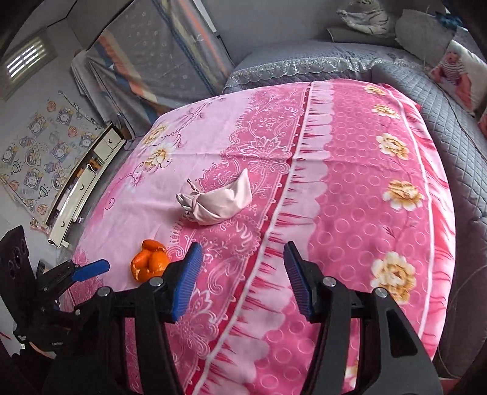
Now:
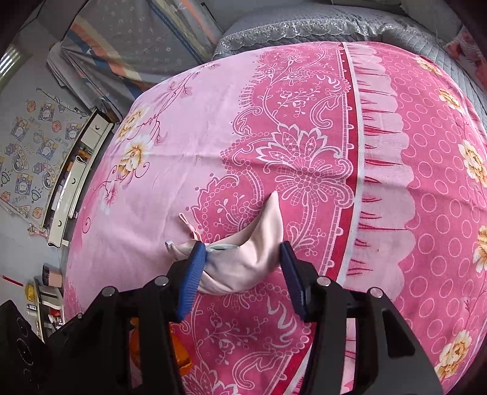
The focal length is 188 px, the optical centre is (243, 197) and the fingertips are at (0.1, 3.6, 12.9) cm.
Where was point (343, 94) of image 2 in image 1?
[297, 117]
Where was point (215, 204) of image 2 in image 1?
[213, 176]
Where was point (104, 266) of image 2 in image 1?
[123, 227]
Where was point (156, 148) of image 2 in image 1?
[178, 150]
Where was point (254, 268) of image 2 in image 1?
[232, 201]
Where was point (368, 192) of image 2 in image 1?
[298, 165]
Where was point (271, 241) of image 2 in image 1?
[242, 190]
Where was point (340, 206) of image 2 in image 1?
[281, 173]
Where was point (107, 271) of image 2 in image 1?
[125, 230]
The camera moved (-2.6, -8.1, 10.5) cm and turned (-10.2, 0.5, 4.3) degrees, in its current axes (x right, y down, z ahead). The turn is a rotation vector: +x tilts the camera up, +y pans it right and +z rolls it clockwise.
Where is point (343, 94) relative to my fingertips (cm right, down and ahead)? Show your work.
Same point in image 1: (297, 117)
Lens distortion: too large to triangulate
Estimated depth ≈ 15.0 cm
Right of the camera ≈ 10.3 cm
Down from the camera ≈ -10.6 cm
From the fingertips = (right, down, depth) − fingertips = (10.3, -10.6, 15.0) − (0.1, 3.6, 12.9) = (10.2, -14.2, 2.1) cm
Between the fingers? no
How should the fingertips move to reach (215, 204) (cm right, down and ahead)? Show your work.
Same point in image 1: (213, 176)
Lens distortion: small
Corrected for the turn = (213, 176) rotated by (10.2, -0.5, -4.3) degrees = (207, 144)
Disparity in y = 144 − 204 = -60 px
Pixels from centre = 144 − 197 = -53 px
Depth = (focal length × move down − pixels from centre × move ahead) ÷ disparity = (188 × (-8.1) − (-53) × 10.5) ÷ (-60) = (-1522.8 − (-556.5)) ÷ (-60) = -966.3 ÷ (-60) = 16.1 cm
Right of the camera = (x − centre x) × depth ÷ focal length = (215 − 243) × 16.1 ÷ 188 = -2.4 cm
Down from the camera = (y − centre y) × depth ÷ focal length = (204 − 197) × 16.1 ÷ 188 = 0.6 cm
From the fingertips = (right, down, depth) − fingertips = (-2.4, 0.6, 16.1) − (0.1, 3.6, 12.9) = (-2.5, -3.0, 3.2) cm
Between the fingers? no
